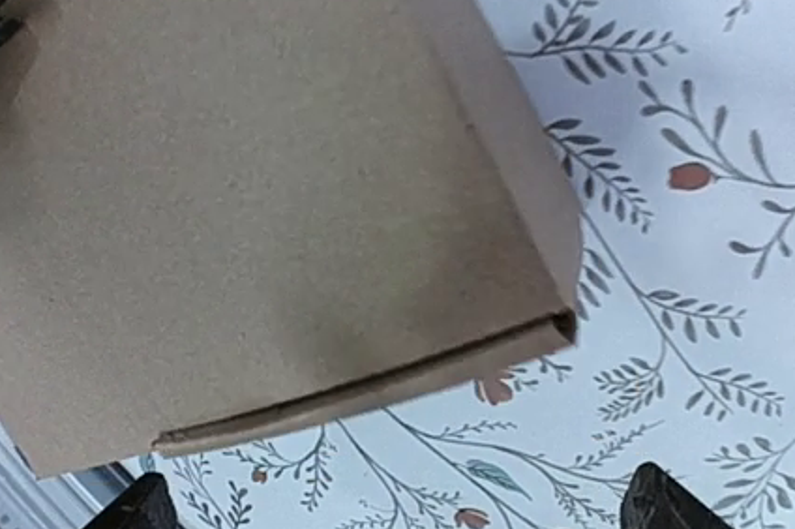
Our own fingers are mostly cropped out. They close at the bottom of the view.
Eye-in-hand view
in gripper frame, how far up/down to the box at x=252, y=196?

up by 3.9 centimeters

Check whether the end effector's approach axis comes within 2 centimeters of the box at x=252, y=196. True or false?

false

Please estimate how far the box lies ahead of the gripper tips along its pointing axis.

approximately 3.4 centimeters

